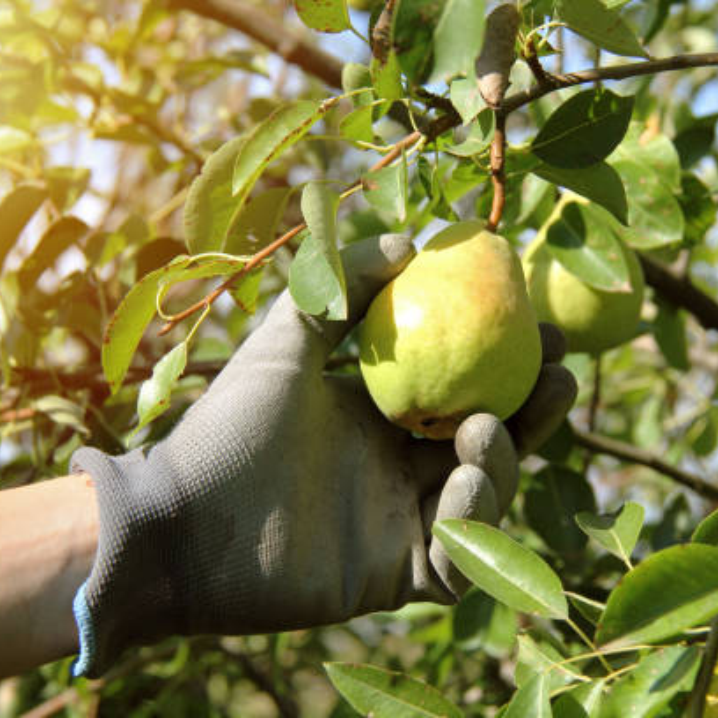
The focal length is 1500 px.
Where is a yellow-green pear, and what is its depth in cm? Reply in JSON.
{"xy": [453, 335], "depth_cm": 55.4}
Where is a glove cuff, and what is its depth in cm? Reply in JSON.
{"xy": [120, 565], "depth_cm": 55.4}
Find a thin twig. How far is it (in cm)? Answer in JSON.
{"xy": [282, 241], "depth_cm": 55.2}
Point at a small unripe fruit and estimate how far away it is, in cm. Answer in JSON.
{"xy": [583, 301], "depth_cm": 68.6}
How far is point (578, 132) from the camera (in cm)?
54.9
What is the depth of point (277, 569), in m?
0.585
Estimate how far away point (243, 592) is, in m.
0.581
